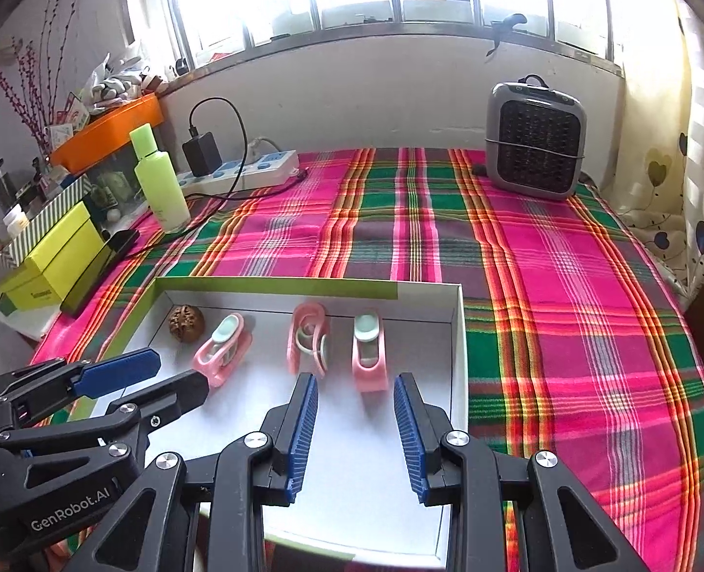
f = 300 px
1. between pixel column 514, row 433 and pixel column 141, row 274 which is further from camera
Use a full sentence.
Of pixel column 514, row 433 and pixel column 141, row 274, the one sitting further away is pixel column 141, row 274.
2. At what distance from the camera does pixel column 192, row 455 appear? A rough figure will do. Use a full sentence.
The z-distance from the camera to pixel column 192, row 455 is 0.14 metres.
3. what is distance of pixel column 606, row 326 to the camera
A rough figure will do. Answer in a sentence.
The distance between the camera and pixel column 606, row 326 comes out to 0.17 metres.
4. Depth estimate for pixel column 311, row 383, please. A rough figure will do. Use a full sentence.
From the viewpoint of this photo, pixel column 311, row 383 is 0.11 metres away.
5. Q: distance between pixel column 514, row 433 and pixel column 606, row 326? A rough figure will do. Use a full sentence.
The distance of pixel column 514, row 433 from pixel column 606, row 326 is about 0.12 metres.
6. From where the camera stands, is pixel column 398, row 361 or pixel column 341, row 82 closer? Use a full sentence.
Out of pixel column 398, row 361 and pixel column 341, row 82, closest to the camera is pixel column 398, row 361.
7. Distance of pixel column 311, row 383 relative to pixel column 141, row 274? A rough figure will do. Use a full sentence.
Between pixel column 141, row 274 and pixel column 311, row 383, the distance is 0.31 metres.
